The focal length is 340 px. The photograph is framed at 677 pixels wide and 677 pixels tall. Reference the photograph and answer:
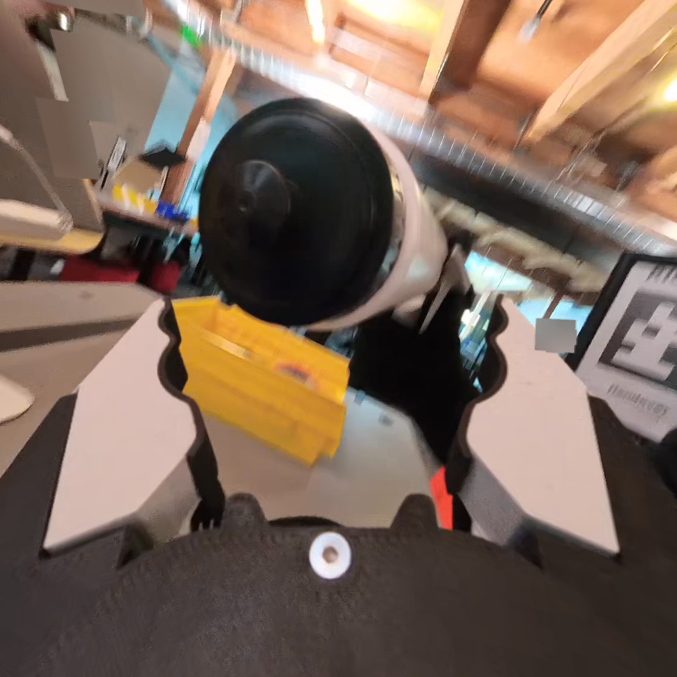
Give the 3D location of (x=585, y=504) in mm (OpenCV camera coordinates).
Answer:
(44, 29, 62)

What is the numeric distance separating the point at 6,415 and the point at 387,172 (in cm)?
38.7

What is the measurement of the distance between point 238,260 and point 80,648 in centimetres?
8.6

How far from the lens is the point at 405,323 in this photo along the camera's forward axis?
0.314m

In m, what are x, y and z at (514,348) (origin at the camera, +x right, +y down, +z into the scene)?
(0.051, 0.002, 0.098)

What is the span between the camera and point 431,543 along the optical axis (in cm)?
5.2

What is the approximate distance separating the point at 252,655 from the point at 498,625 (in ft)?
0.101

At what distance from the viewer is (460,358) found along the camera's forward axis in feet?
1.040

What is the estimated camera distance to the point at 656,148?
3380mm

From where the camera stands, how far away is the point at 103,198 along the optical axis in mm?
2233

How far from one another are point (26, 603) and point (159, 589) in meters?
0.020

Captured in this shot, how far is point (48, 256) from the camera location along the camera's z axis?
108.43 inches

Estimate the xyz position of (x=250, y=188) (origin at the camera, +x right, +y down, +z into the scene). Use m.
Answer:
(-0.024, -0.042, 0.090)

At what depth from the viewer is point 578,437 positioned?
0.239 ft

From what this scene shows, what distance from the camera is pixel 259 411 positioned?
436 mm

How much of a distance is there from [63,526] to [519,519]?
7.7 centimetres

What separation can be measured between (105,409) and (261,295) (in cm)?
5.0

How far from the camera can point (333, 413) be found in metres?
0.421
